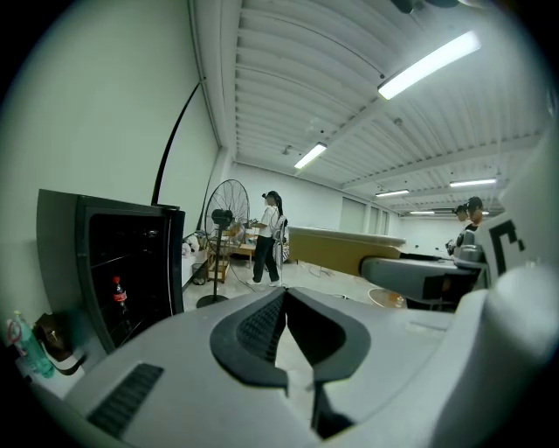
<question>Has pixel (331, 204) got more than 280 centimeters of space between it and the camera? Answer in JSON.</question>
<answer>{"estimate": true}</answer>
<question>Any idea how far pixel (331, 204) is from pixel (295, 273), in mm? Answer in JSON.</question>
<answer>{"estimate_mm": 2802}</answer>
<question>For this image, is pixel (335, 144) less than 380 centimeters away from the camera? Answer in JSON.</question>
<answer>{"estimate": true}</answer>
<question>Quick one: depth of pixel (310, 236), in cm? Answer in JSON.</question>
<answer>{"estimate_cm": 14.9}</answer>
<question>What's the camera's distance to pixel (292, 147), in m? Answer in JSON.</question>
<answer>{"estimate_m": 2.907}</answer>
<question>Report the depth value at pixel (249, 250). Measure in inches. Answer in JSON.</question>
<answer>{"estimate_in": 109.7}</answer>
